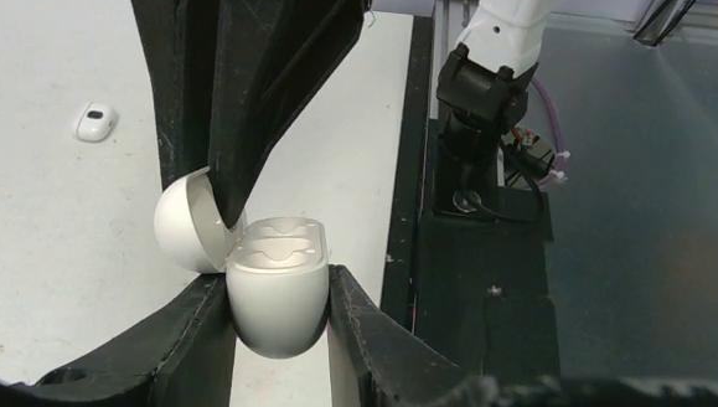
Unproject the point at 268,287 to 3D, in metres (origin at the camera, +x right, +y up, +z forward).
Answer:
(-0.020, -0.018, 0.114)

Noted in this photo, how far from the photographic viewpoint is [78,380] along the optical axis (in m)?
0.07

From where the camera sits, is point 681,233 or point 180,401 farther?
point 681,233

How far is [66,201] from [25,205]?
0.04m

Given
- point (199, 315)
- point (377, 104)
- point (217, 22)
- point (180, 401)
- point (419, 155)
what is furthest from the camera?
point (377, 104)

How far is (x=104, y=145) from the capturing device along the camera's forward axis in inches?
24.26

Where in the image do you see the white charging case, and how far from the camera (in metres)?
(275, 299), 0.114 metres

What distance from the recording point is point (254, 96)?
0.13m

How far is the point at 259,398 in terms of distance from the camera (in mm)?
464

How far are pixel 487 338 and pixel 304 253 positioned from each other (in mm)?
430

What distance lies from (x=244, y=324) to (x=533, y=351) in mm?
448

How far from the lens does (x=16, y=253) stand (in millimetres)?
522

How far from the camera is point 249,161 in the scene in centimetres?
14.8

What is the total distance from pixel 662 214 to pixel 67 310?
2.094 feet

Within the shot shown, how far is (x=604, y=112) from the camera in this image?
716mm

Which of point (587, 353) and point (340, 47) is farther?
point (587, 353)

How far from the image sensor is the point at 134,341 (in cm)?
8.5

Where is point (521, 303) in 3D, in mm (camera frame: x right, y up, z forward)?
(156, -97, 539)
